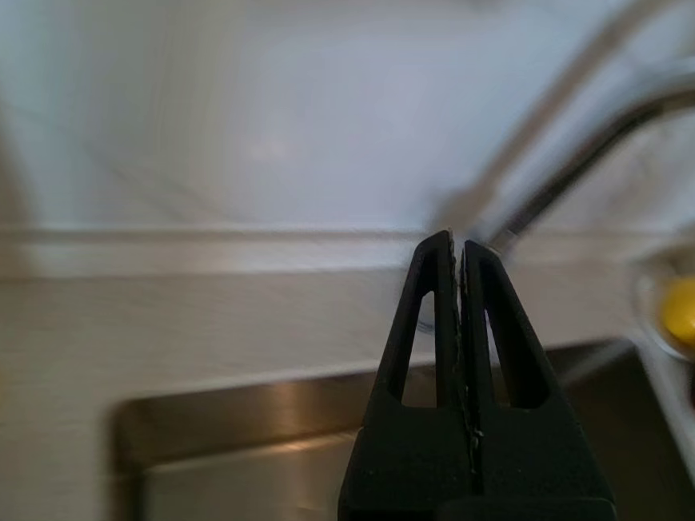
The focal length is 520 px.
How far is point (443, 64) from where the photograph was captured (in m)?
0.295

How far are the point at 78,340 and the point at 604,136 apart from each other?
0.370m

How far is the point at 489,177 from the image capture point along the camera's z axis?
39.9 cm

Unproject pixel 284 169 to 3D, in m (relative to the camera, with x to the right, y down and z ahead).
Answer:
(-0.040, -0.060, 0.347)

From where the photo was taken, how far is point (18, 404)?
0.352 m

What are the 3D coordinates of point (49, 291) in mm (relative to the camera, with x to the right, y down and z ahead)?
(-211, 22, 393)

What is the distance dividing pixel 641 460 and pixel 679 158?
336 mm

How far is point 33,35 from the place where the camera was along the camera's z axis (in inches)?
9.61

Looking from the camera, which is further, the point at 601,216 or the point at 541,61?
the point at 601,216

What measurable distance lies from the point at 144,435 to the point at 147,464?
0.069ft

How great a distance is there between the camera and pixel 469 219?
17.78 inches

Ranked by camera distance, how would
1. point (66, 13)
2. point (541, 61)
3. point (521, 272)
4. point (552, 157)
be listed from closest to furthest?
point (66, 13)
point (541, 61)
point (552, 157)
point (521, 272)

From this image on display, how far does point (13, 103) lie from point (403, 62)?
0.646 ft

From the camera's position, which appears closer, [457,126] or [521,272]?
[457,126]

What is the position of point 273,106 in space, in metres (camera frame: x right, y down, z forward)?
(-0.041, -0.087, 0.301)

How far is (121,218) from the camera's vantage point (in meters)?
0.358

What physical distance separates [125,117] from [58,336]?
17.7 centimetres

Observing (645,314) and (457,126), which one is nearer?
(457,126)

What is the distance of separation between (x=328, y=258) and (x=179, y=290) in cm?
12.1

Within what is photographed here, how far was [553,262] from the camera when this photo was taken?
0.555 meters

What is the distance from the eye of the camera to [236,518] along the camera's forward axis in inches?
15.24

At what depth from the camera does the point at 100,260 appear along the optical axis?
39.0 cm

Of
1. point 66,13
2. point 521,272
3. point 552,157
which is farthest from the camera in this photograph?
point 521,272
